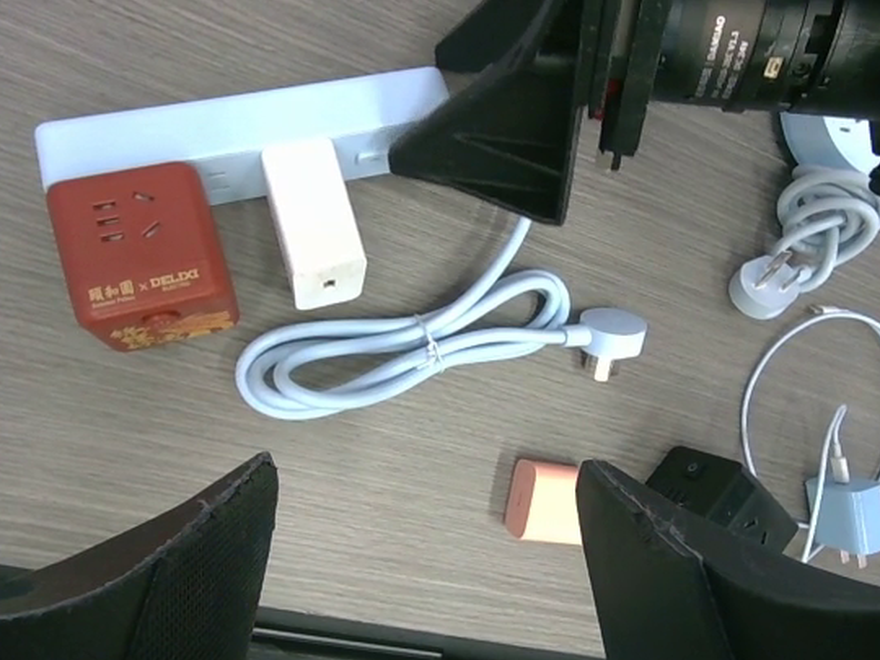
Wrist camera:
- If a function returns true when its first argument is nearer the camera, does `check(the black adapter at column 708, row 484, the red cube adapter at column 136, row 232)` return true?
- no
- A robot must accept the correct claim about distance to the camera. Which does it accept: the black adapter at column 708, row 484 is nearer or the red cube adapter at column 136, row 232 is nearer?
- the red cube adapter is nearer
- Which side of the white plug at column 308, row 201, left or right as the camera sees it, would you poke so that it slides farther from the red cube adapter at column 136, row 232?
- left
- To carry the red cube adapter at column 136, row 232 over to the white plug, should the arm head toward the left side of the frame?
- no
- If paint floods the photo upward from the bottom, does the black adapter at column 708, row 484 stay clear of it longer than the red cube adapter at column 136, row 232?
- no
